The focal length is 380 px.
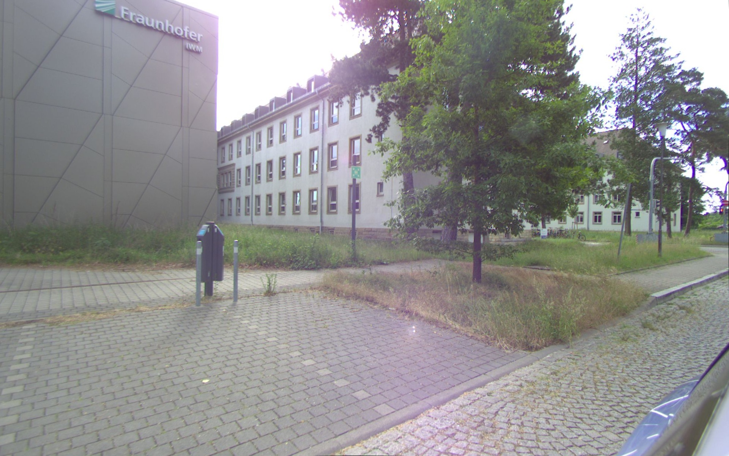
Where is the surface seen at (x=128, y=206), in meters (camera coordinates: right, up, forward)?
(-9.05, 0.64, 14.75)

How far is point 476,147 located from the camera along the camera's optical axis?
28.4 ft

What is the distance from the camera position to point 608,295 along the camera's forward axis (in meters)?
6.91

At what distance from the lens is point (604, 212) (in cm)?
6549

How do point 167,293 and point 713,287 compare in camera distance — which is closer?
point 167,293

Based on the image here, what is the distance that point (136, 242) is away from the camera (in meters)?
11.6

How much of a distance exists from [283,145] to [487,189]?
106 feet

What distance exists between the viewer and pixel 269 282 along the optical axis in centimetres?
842

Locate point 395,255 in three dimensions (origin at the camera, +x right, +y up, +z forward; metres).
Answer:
(1.30, -1.11, 13.65)

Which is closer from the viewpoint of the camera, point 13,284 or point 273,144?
point 13,284

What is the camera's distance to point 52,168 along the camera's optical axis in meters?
13.3

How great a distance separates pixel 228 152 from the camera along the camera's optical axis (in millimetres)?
49470

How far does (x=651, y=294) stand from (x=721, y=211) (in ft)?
147

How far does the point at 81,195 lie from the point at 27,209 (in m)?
1.58

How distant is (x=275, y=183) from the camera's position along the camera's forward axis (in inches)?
1520

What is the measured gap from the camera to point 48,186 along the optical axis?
1322cm

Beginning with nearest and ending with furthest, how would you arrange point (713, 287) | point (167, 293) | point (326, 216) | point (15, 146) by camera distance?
point (167, 293) < point (713, 287) < point (15, 146) < point (326, 216)

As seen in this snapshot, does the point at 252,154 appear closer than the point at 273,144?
No

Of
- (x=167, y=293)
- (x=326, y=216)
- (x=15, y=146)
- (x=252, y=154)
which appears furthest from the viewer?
(x=252, y=154)

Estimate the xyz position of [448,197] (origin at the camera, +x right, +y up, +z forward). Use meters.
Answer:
(1.78, 0.51, 7.55)

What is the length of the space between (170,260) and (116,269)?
1408 millimetres

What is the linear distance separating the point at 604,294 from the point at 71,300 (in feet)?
30.6

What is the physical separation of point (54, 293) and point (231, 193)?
4326 centimetres
